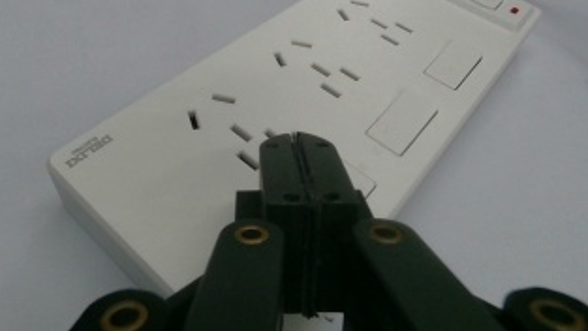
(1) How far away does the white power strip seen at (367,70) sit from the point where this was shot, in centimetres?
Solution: 15.6 centimetres
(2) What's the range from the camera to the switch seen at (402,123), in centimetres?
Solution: 14.1 centimetres
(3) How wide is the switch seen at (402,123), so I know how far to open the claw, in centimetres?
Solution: 1.4 centimetres
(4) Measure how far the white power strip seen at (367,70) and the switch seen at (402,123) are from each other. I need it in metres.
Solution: 0.027 metres
